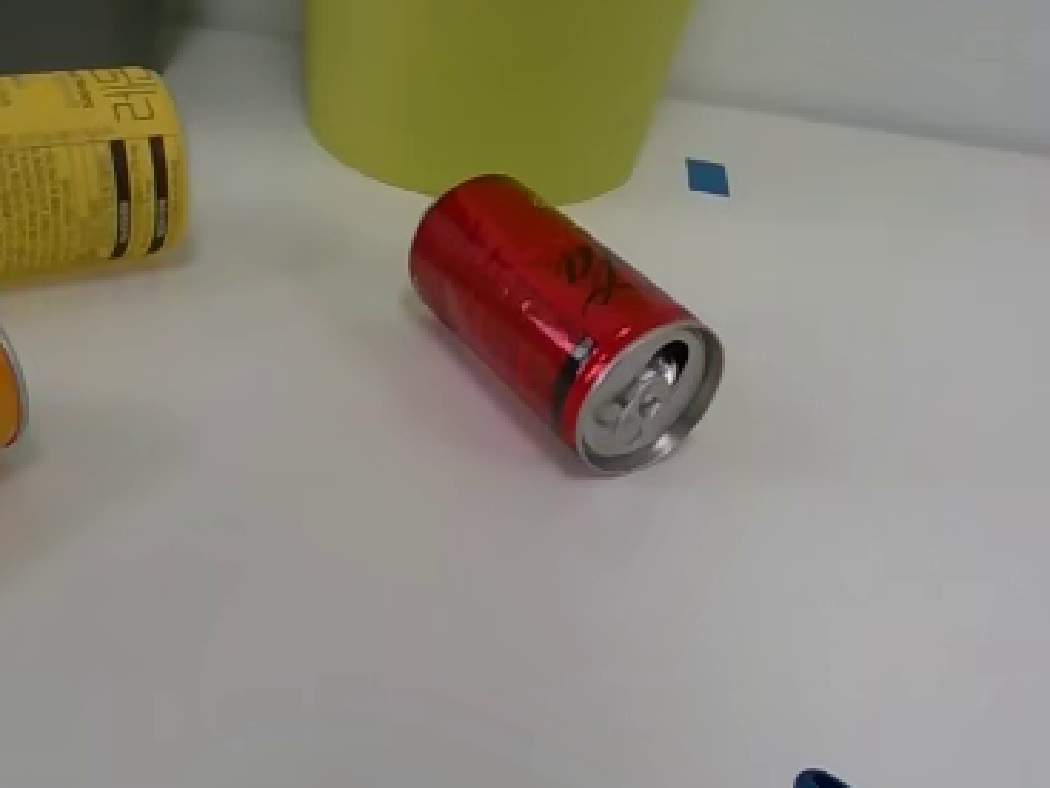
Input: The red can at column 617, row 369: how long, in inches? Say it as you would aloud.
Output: four inches
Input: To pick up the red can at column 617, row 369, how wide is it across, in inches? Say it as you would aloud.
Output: two inches
